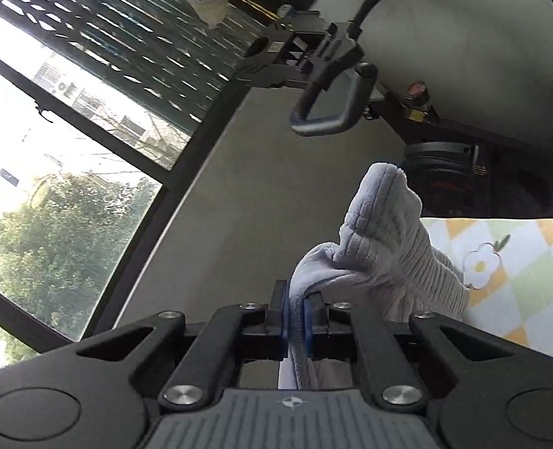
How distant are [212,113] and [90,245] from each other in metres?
0.604

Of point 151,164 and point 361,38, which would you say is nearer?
point 361,38

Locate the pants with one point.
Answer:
(385, 246)

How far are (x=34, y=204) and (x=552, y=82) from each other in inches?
62.67

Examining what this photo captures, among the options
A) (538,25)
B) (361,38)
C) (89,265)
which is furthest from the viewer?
(89,265)

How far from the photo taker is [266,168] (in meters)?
1.126

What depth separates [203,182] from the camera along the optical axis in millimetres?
1079

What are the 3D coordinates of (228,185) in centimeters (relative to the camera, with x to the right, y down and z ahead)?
(-14.2, -11.5, 109.8)

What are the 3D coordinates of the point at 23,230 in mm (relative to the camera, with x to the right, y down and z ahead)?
(-862, 37, 1056)

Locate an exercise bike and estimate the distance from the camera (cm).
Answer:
[440,154], 83.0 cm

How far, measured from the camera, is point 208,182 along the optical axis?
1082 millimetres

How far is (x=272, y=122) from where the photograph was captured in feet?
3.696

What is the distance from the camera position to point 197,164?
116.7 centimetres

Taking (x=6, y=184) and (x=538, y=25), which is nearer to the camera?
(x=538, y=25)

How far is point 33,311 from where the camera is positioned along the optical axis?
1069mm

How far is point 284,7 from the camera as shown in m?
1.149

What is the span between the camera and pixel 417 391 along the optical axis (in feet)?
0.189

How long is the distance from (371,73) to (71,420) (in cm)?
47.4

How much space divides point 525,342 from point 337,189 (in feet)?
3.103
